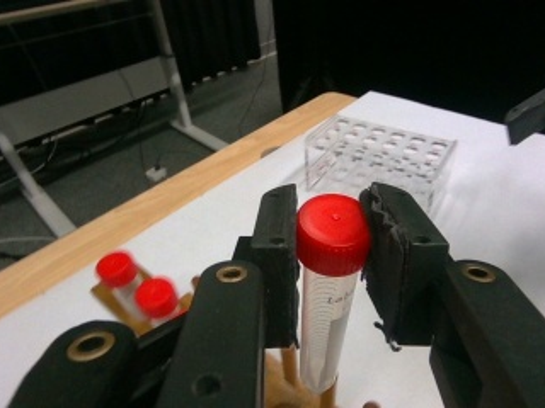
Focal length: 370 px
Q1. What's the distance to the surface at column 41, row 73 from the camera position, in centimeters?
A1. Depth: 170.3 centimeters.

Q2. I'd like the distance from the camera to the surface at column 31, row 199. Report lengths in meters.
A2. That's 1.577 meters.

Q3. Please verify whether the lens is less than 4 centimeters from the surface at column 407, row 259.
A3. No

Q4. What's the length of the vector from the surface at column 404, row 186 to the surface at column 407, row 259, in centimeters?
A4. It comes to 33.4 centimeters.

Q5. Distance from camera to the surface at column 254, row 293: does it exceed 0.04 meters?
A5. Yes

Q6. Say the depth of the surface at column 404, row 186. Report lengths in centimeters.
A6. I'd estimate 38.2 centimeters.

